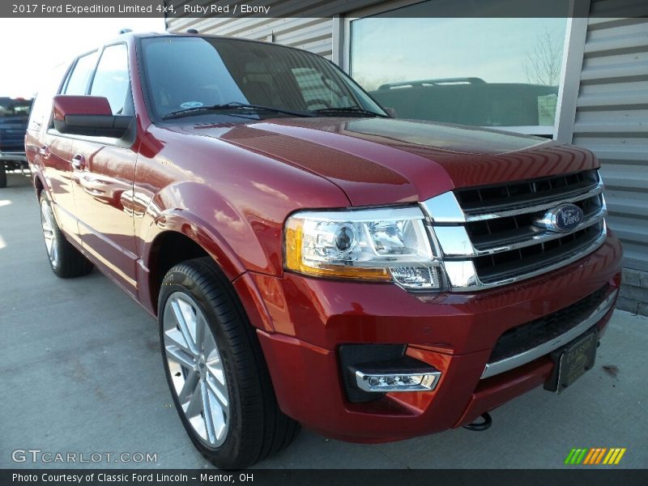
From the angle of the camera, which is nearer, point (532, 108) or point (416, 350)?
point (416, 350)

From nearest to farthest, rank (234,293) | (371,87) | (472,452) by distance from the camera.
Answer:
1. (234,293)
2. (472,452)
3. (371,87)

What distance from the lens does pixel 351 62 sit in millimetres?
5871

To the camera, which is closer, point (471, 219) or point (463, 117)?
point (471, 219)

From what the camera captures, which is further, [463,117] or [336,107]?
[463,117]

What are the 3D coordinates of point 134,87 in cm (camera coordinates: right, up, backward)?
(-96, 78, -244)

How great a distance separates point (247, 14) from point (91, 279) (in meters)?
4.92

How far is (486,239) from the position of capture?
1.53 metres

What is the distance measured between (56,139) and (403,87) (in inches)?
139

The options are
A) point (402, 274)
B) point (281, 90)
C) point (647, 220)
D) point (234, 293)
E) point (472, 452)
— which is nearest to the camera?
point (402, 274)

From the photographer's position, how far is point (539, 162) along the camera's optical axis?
1.76 metres

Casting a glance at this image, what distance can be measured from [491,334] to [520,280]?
0.24m

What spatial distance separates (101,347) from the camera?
9.90ft

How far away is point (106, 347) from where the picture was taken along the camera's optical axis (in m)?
3.02

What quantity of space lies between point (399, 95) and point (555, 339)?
4.26 m

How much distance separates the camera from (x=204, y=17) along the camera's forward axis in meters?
8.48

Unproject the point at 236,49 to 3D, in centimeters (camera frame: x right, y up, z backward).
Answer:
(-51, 114, -284)

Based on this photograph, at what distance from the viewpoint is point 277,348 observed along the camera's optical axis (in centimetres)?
153

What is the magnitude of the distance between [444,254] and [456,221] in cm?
11

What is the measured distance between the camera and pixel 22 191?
9984 mm

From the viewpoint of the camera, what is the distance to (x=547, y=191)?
1773 millimetres

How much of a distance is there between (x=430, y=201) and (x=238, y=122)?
3.98 ft

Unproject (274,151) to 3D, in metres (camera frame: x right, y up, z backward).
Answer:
(-0.18, 0.33, -1.74)
